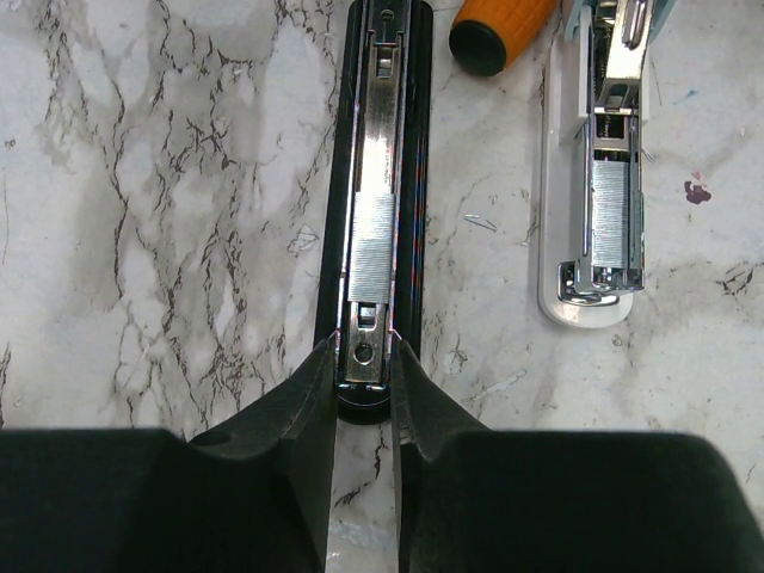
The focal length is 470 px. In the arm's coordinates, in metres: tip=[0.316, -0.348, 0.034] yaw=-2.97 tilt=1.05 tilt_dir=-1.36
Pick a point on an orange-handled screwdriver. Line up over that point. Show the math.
Orange-handled screwdriver: pixel (492, 30)
Spot straight below the gripper: (369, 353)
Offset right in the picture ≈ 0.043 m
Offset up in the picture ≈ 0.100 m
Picture right, in the arm's axes = (cos(yaw), sin(yaw)) = (cos(-2.97), sin(-2.97)) = (-0.985, -0.171)
Picture up, in the arm's axes = (-sin(yaw), cos(yaw)) = (0.171, -0.985)
Move = offset right · picture right + offset up · picture up = 0.043 · (-0.985, -0.171) + 0.100 · (0.171, -0.985) = (-0.025, -0.106) m
Target = tip + move = (0.316, -0.348) + (-0.025, -0.106) = (0.291, -0.454) m
Distance to move = √((-0.025)² + (-0.106)²) = 0.109 m
Lined up to begin with (within 0.02 m)? 0.109 ≥ 0.02, so no
